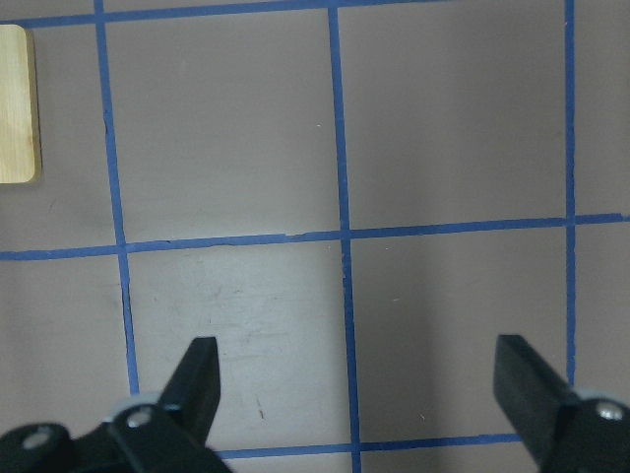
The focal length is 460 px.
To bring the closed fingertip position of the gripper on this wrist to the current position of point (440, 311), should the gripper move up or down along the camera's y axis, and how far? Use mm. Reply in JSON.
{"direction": "down", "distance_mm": 45}

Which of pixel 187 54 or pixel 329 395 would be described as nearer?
pixel 187 54

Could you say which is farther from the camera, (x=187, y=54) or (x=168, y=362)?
(x=168, y=362)

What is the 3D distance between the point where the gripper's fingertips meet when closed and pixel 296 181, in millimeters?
347

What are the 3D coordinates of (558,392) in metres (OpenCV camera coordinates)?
(0.056, 0.037, 0.109)

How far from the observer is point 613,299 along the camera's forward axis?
0.500 m

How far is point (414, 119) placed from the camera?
48.3cm

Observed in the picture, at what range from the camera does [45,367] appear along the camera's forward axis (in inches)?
20.10

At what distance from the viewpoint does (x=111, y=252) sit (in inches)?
19.62

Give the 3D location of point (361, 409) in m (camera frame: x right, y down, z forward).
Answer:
(0.043, 0.195, 0.514)

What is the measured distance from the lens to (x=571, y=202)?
490 mm

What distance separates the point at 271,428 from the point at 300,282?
0.556ft

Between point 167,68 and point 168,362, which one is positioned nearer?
point 167,68

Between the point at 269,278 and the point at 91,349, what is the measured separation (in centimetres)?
21.4

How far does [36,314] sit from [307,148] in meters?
0.349

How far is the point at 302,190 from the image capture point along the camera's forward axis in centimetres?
49.1

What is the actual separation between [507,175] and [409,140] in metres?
0.111

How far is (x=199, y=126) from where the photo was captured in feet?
1.592

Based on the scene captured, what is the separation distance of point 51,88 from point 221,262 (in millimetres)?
254

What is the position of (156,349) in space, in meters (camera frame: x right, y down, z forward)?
(-0.184, 0.126, 0.509)

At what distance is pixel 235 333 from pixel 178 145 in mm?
212

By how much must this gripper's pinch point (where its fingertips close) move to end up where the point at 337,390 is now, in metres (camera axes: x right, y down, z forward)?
(0.004, 0.135, 0.353)

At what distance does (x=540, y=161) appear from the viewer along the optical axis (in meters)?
0.486

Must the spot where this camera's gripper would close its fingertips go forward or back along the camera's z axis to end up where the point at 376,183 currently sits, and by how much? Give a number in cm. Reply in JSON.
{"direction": "forward", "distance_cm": 33.1}

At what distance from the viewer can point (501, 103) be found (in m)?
0.481
